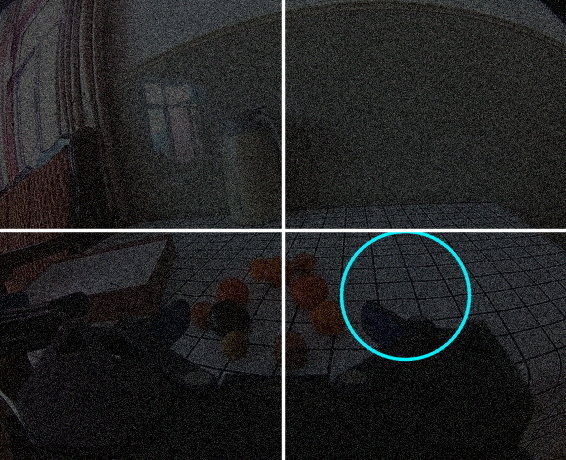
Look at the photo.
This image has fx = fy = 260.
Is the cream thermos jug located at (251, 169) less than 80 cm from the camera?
yes

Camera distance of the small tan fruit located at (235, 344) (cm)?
It's roughly 23.0 cm from the lens.

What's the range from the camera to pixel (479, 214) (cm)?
The camera is 47.5 cm from pixel (479, 214).

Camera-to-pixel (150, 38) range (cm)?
The camera is 64.3 cm from pixel (150, 38).

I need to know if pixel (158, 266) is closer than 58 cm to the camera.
yes

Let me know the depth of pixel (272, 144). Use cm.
Roughly 63.9 cm.

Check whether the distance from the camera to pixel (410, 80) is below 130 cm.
yes

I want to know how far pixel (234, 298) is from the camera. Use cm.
It's roughly 30.6 cm from the lens.

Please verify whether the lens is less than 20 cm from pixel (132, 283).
no

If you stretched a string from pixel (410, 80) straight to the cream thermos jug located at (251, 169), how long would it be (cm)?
47.0 cm or so.

